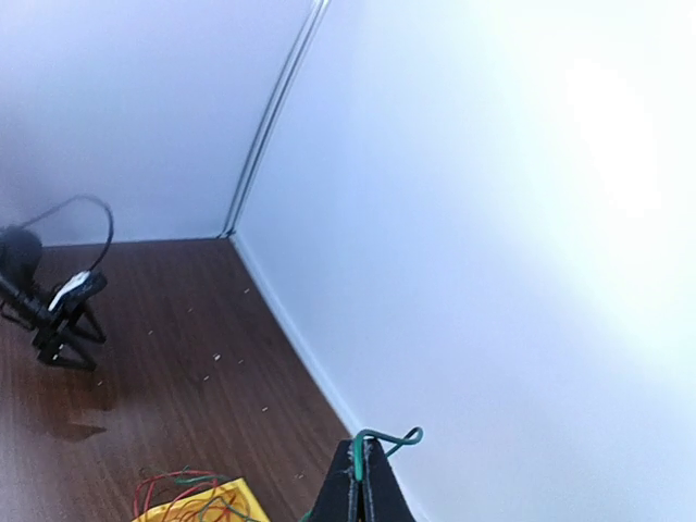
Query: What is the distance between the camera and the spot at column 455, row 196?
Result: The camera is 53 centimetres from the spot at column 455, row 196.
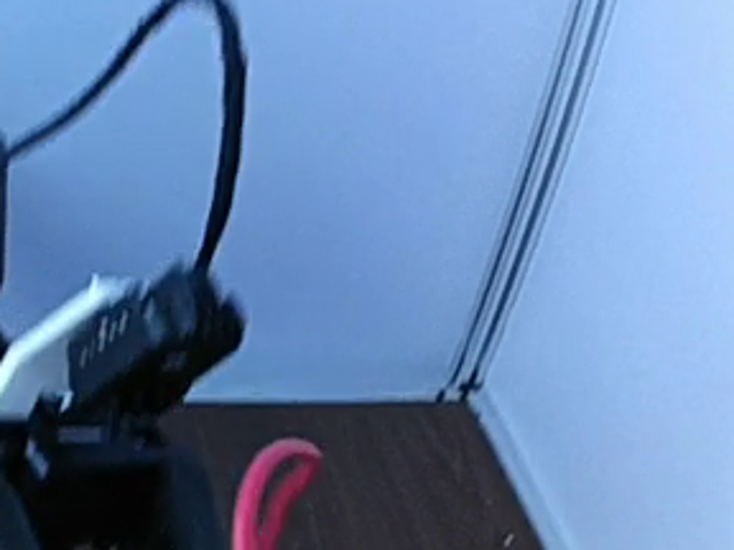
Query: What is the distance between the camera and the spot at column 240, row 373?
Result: The camera is 91 centimetres from the spot at column 240, row 373.
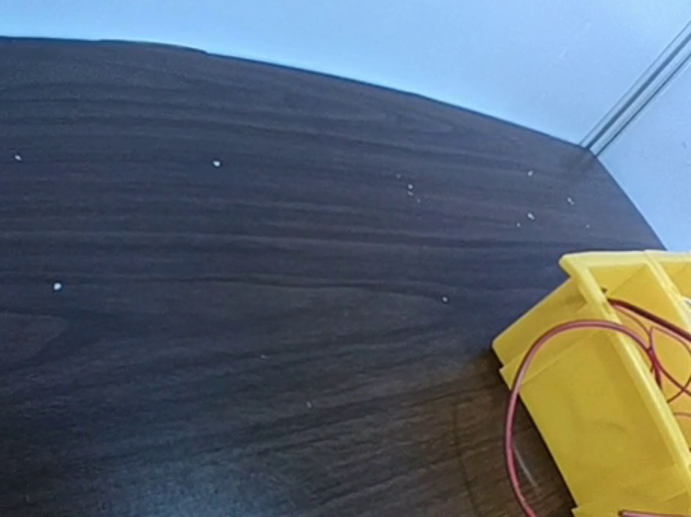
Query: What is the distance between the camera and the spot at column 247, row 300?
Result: The camera is 23 centimetres from the spot at column 247, row 300.
